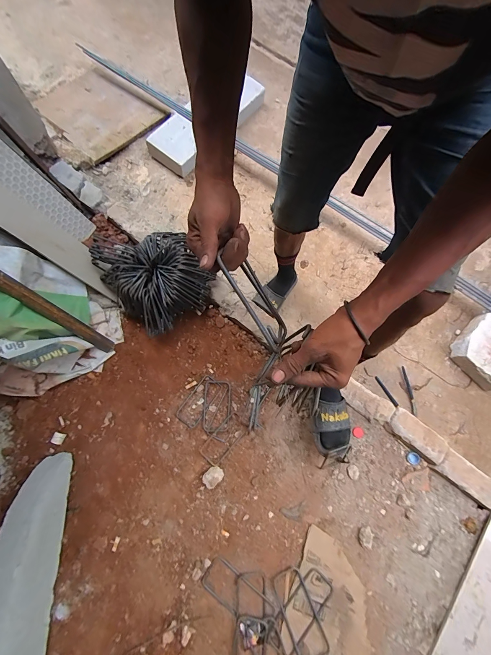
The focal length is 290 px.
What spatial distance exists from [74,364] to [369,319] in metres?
0.86

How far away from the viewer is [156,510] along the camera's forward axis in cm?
78.3

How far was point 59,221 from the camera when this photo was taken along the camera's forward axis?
0.95 m

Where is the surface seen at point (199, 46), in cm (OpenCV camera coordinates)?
(-5.1, -31.1, 31.7)

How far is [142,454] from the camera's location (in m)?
0.80

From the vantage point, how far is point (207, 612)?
0.73m

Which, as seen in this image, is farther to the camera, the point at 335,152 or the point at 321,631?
the point at 321,631

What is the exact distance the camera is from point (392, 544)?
780 mm

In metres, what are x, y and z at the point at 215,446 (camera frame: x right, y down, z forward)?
(-0.086, 0.344, 0.830)

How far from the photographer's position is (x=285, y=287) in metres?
1.08

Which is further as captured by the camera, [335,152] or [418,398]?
[418,398]

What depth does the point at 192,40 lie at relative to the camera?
0.32 m

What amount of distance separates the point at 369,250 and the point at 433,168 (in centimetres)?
88.8

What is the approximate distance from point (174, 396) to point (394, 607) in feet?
2.63

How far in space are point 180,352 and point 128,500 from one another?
42.5 cm

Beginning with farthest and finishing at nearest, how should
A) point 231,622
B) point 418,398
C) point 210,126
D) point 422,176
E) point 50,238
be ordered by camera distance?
1. point 418,398
2. point 50,238
3. point 231,622
4. point 422,176
5. point 210,126

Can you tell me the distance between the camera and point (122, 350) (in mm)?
896

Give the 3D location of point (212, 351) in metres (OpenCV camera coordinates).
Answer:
(-0.104, 0.077, 0.911)

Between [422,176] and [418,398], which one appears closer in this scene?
[422,176]

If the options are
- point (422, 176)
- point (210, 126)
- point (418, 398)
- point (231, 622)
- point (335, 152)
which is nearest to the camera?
point (210, 126)

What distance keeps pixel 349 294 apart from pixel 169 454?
87.3 cm

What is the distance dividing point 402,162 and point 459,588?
1001mm

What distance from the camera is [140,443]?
801 mm
